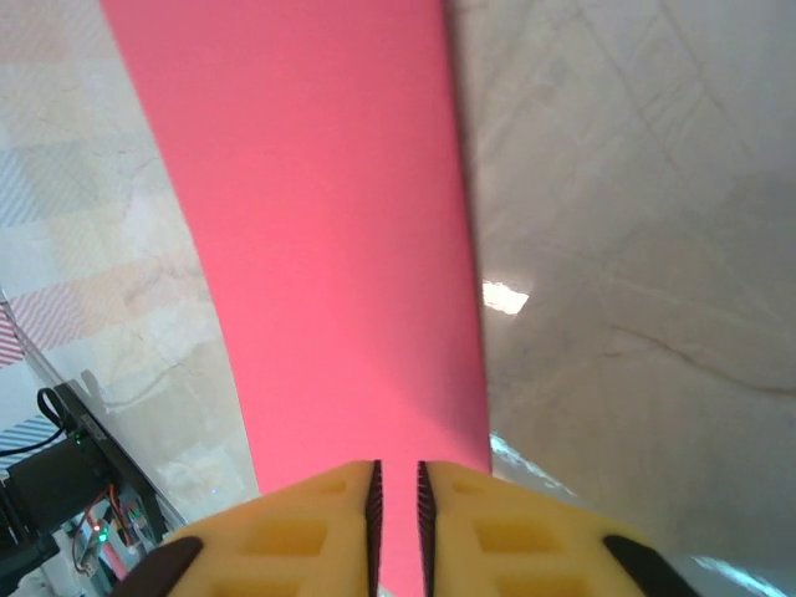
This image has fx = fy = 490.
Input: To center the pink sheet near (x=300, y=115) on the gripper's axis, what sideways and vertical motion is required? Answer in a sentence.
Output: In the tool frame, pointing the fingers straight at the pink sheet near (x=300, y=115) calls for a shift of 1.8 cm left and 6.4 cm up.
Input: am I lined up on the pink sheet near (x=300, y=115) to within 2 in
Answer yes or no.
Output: no
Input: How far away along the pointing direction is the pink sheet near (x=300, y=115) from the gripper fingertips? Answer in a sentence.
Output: The remaining forward travel before the fingers are even with the pink sheet near (x=300, y=115) is 2.4 cm.
